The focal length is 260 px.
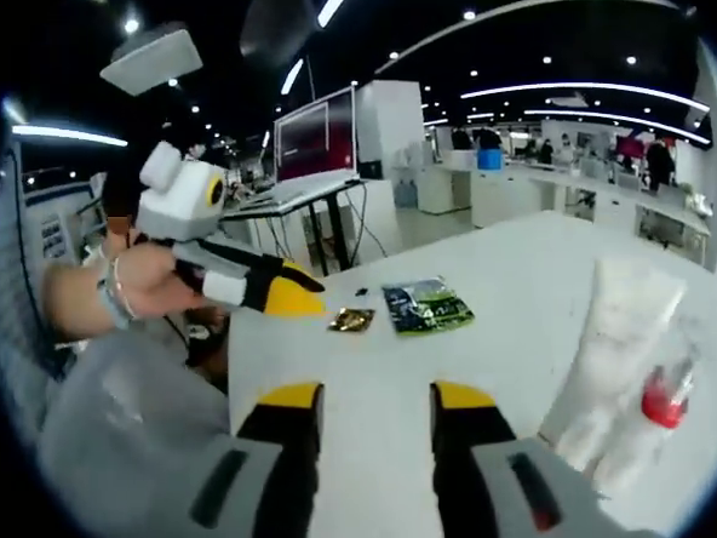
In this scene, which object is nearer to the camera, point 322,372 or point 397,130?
point 322,372

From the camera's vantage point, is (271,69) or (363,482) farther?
(271,69)

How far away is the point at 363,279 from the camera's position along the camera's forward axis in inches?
20.54

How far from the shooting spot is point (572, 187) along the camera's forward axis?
160.8 cm

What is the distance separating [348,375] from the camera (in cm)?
29.3

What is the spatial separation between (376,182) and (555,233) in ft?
5.57

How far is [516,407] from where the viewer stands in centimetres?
19.8

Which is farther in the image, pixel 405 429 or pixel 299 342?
pixel 299 342

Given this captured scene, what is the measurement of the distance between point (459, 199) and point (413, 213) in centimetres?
78.7

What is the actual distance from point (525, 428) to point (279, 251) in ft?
6.12

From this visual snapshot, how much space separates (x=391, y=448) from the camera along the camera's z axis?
0.636 ft

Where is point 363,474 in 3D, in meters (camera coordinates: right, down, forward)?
(0.002, 0.184, 0.172)

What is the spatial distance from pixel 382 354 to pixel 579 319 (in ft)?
1.03

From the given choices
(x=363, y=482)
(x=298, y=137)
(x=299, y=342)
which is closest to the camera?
(x=363, y=482)

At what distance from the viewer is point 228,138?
4194mm

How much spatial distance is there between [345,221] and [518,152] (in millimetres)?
4405

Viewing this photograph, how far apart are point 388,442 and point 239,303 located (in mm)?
185

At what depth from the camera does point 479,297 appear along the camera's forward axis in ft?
1.29

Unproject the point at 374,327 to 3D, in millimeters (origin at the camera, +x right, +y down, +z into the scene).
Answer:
(24, 88, 371)

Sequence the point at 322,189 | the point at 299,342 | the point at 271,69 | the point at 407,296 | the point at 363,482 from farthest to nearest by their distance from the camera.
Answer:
the point at 271,69 > the point at 322,189 > the point at 407,296 > the point at 299,342 > the point at 363,482

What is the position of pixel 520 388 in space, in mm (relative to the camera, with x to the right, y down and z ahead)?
(178, 133, 217)

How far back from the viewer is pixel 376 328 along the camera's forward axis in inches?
14.51

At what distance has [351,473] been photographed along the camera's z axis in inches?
6.89
